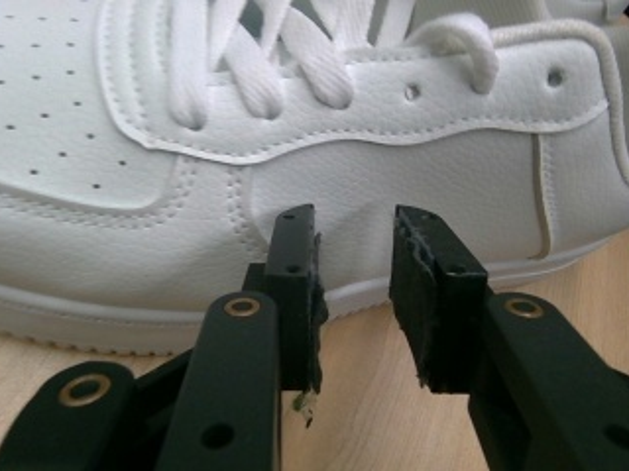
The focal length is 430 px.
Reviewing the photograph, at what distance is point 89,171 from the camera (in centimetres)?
9.6

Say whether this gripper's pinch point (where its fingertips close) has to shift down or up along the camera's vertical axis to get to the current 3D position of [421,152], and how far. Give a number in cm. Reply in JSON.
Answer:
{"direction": "up", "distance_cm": 2.9}

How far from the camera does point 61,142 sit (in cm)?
9.5

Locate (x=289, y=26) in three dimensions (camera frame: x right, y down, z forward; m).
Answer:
(-0.005, -0.047, 0.095)

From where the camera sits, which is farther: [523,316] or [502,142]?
[502,142]

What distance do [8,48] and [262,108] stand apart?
59 mm

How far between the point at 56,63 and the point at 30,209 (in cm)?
3.4

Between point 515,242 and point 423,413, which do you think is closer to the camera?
point 515,242

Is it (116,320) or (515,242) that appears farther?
(515,242)

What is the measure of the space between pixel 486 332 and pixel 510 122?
0.198ft

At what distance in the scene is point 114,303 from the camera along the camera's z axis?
0.103 metres

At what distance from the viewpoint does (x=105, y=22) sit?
0.098m

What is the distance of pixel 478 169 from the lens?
113mm

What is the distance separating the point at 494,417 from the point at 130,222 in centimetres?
8.6

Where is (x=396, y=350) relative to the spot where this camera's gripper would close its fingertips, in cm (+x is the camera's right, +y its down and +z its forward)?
(2.1, 3.6, 4.7)

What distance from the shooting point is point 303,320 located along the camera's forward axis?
72mm

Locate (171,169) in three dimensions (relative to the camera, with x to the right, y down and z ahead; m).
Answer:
(-0.033, -0.015, 0.100)

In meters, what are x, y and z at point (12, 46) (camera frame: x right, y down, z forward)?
(-0.069, -0.043, 0.096)

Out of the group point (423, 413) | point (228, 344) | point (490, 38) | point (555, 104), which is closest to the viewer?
point (228, 344)

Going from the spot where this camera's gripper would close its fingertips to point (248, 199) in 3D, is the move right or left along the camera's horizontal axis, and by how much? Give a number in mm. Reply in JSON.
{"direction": "left", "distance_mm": 24}

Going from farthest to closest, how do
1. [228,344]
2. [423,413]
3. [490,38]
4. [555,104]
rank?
1. [423,413]
2. [555,104]
3. [490,38]
4. [228,344]

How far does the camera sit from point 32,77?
0.095 meters

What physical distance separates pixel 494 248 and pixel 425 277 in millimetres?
54

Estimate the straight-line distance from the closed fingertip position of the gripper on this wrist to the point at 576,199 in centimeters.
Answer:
7.1

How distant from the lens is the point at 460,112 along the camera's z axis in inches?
4.04

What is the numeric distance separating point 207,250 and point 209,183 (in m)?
0.016

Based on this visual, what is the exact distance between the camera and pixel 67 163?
0.312ft
